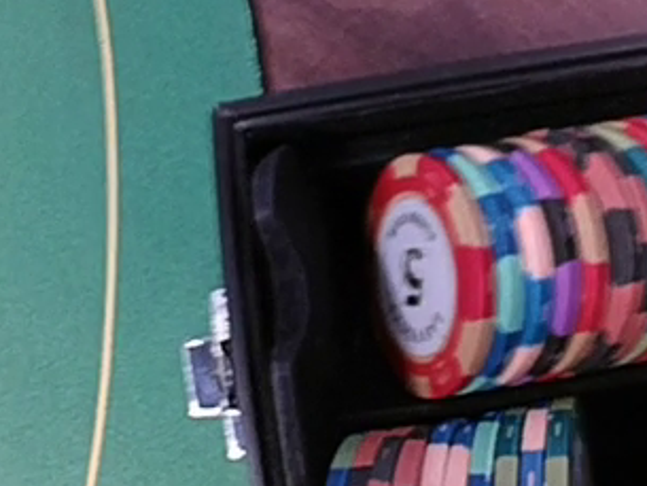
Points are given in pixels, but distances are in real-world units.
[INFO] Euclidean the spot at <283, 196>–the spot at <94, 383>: 68 mm
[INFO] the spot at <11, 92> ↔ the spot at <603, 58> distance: 136 mm
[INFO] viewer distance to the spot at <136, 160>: 154 mm
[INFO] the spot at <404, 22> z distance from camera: 148 mm
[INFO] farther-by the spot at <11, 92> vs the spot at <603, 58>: 59 mm
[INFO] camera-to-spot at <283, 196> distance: 112 mm
